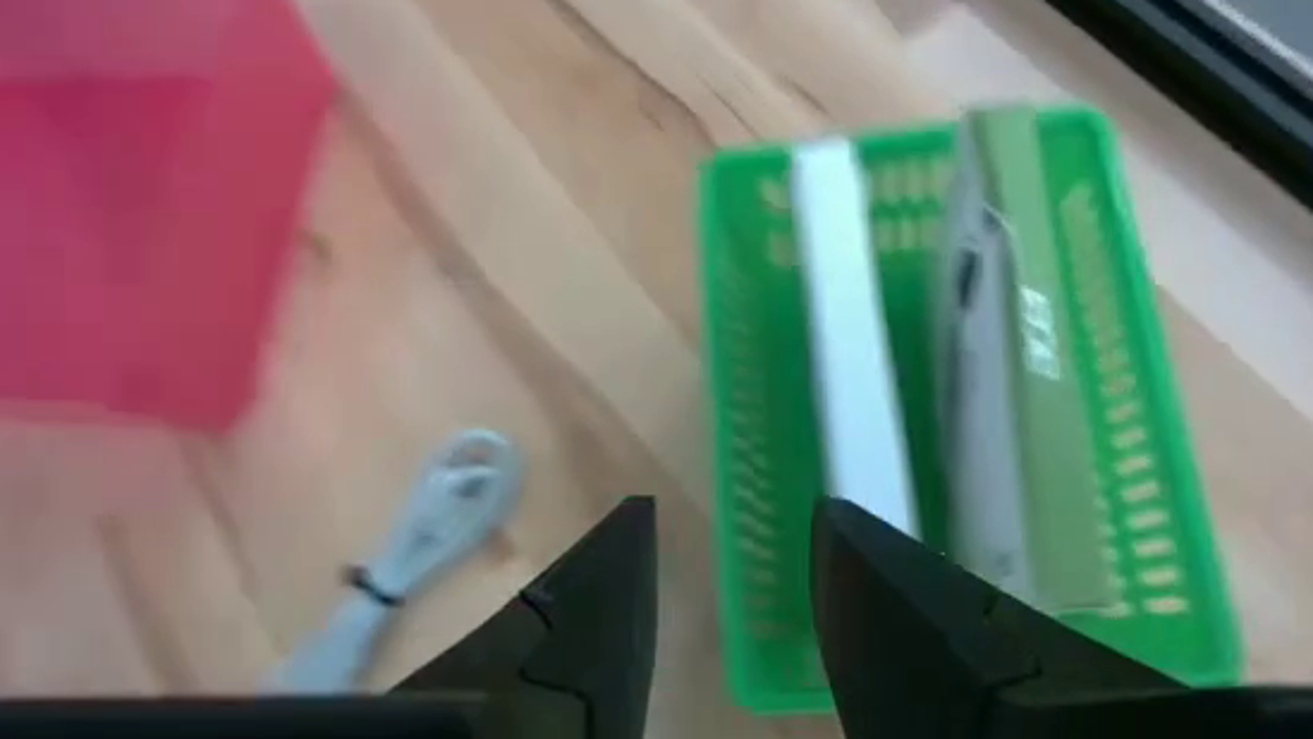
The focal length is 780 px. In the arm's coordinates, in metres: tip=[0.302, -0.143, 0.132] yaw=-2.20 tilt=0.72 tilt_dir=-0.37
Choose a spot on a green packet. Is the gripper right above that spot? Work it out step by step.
Green packet: pixel (1017, 374)
Going straight down, the gripper lands at: (803, 612)
Offset right in the image ≈ 0.052 m
Offset up in the image ≈ 0.043 m
Image right, in the arm's axes = (cos(yaw), sin(yaw)) = (cos(-2.20), sin(-2.20)) = (-0.589, -0.808)
Image up, in the arm's axes = (-sin(yaw), cos(yaw)) = (0.808, -0.589)
Move = offset right × image right + offset up × image up = 0.052 × (-0.589, -0.808) + 0.043 × (0.808, -0.589) = (0.004, -0.067) m
New position = tip + move = (0.302, -0.143) + (0.004, -0.067) = (0.306, -0.210) m
Length of the move = √(0.004² + (-0.067)²) = 0.067 m
Lined up (within 0.02 m)? 0.067 ≥ 0.02, so no
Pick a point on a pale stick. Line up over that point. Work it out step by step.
Pale stick: pixel (850, 338)
Going straight down, the gripper lands at: (803, 612)
Offset right in the image ≈ 0.017 m
Offset up in the image ≈ 0.053 m
Image right, in the arm's axes = (cos(yaw), sin(yaw)) = (cos(-2.20), sin(-2.20)) = (-0.589, -0.808)
Image up, in the arm's axes = (-sin(yaw), cos(yaw)) = (0.808, -0.589)
Move = offset right × image right + offset up × image up = 0.017 × (-0.589, -0.808) + 0.053 × (0.808, -0.589) = (0.033, -0.045) m
New position = tip + move = (0.302, -0.143) + (0.033, -0.045) = (0.335, -0.188) m
Length of the move = √(0.033² + (-0.045)²) = 0.056 m
Already lined up (within 0.02 m)? 0.056 ≥ 0.02, so no
